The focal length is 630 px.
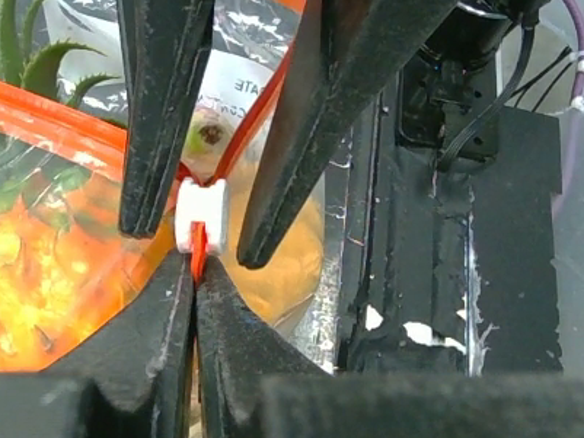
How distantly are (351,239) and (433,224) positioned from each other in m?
0.056

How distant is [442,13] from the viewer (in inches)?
4.27

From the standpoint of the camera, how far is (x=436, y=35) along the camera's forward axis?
1.476 ft

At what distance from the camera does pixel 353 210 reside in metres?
0.420

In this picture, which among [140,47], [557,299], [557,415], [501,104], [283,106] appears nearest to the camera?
[557,415]

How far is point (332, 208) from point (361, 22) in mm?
310

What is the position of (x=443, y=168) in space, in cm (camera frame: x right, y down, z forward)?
(10.0, -3.5, 44.0)

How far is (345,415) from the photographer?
0.034m

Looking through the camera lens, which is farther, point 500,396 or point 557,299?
point 557,299

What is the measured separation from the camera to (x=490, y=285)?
41.0 centimetres

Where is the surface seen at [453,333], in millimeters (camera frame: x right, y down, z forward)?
(95, 68, 396)

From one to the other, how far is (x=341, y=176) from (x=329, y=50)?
30.7 centimetres

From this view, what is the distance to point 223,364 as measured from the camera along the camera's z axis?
84 millimetres

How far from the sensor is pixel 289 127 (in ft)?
0.429

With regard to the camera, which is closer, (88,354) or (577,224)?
(88,354)

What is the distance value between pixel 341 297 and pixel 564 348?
0.135 meters

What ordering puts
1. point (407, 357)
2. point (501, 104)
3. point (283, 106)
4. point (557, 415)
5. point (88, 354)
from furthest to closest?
point (501, 104) > point (407, 357) > point (283, 106) > point (88, 354) > point (557, 415)

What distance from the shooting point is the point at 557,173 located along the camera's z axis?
0.456 metres

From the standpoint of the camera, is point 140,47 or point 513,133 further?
point 513,133

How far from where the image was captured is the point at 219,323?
0.101 m

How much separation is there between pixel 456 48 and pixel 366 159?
0.104 meters

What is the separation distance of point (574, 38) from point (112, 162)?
1.535ft

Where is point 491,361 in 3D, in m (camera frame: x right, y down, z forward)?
(0.114, 0.083, 0.389)
